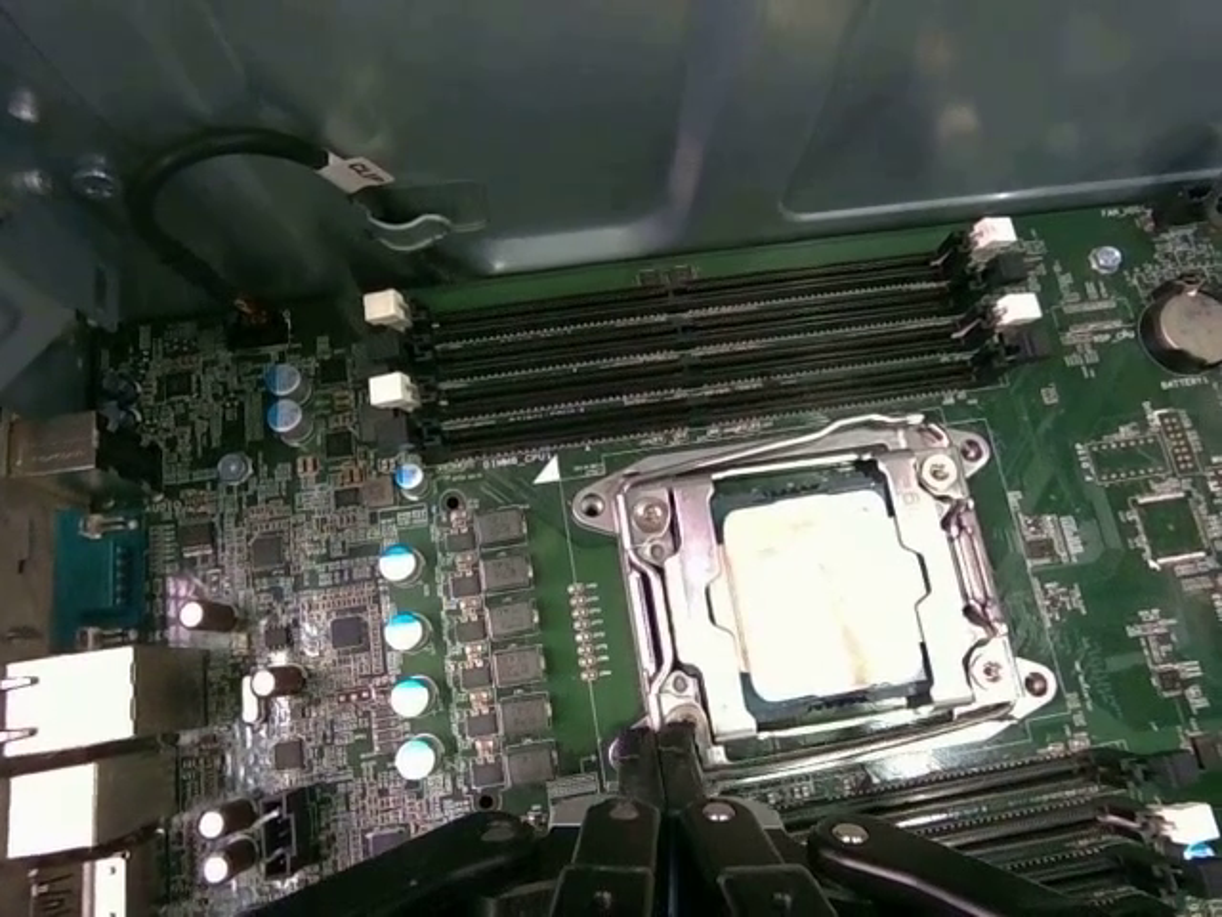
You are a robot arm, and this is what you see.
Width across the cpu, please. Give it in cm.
4.4

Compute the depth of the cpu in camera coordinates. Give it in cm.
16.8

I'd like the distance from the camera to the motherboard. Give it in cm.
17.2

